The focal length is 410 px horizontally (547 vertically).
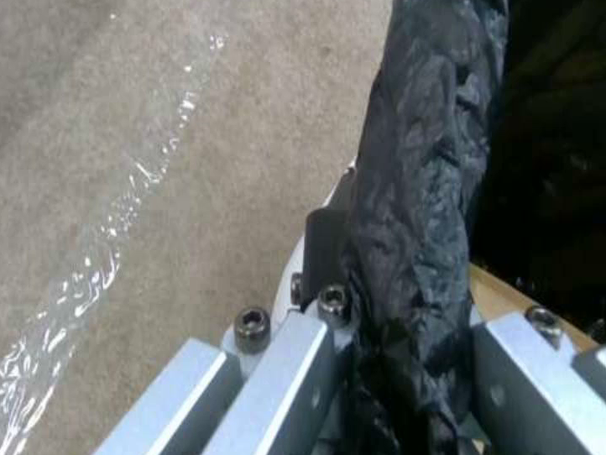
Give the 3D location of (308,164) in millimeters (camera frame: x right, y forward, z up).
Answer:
(7, 479, 55)

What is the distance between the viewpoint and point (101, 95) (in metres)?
0.469

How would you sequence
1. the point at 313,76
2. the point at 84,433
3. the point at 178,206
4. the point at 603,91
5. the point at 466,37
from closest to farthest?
the point at 466,37, the point at 603,91, the point at 84,433, the point at 178,206, the point at 313,76

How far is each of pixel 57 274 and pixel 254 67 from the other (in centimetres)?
27.5

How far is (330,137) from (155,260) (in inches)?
8.78

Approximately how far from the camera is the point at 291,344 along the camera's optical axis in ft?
0.281

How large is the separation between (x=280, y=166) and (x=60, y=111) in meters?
0.242

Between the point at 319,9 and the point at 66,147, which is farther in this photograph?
the point at 319,9

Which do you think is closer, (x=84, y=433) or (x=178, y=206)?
(x=84, y=433)

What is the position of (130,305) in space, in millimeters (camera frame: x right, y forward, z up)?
(-163, 401, -55)

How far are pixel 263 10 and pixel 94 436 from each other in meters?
0.416

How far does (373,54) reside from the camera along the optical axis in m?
0.553

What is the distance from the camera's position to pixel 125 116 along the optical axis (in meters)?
0.465

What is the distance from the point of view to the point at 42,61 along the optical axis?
0.471 metres

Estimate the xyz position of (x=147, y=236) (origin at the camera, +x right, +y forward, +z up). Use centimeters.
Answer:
(-15.7, 42.5, -0.6)

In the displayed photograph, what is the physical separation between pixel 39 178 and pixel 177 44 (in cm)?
19.0

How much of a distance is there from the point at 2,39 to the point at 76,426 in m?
0.339

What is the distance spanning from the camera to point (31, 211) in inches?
16.38

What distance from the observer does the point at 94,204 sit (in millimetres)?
427

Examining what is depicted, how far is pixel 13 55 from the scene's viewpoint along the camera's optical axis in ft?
1.534

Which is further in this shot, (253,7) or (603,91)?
(253,7)

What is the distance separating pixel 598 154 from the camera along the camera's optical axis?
0.583ft

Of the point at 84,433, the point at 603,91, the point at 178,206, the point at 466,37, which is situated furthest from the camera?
the point at 178,206
